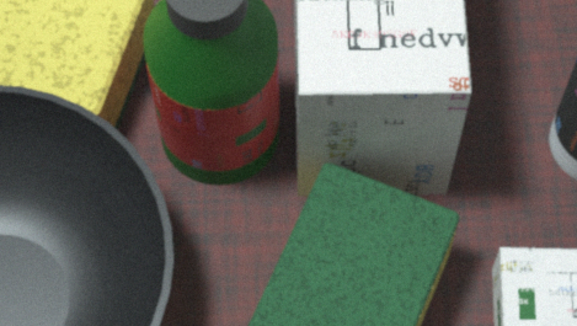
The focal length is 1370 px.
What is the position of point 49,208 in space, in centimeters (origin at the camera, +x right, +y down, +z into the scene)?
(-10.1, 1.9, 58.1)

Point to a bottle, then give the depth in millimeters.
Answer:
[213,71], 514 millimeters

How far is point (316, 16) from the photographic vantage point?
0.520 m

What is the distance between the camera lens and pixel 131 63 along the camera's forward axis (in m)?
0.597

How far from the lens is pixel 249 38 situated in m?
0.514

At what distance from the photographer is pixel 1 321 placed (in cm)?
56.3

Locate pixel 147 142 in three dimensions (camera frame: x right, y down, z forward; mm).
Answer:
(-62, -9, 603)

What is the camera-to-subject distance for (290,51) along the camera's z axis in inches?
24.50

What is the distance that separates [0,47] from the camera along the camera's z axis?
1.897ft

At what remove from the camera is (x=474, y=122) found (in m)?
0.607

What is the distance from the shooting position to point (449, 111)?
520mm

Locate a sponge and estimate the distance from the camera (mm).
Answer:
[346, 302], 528 mm

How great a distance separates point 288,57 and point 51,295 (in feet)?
0.497
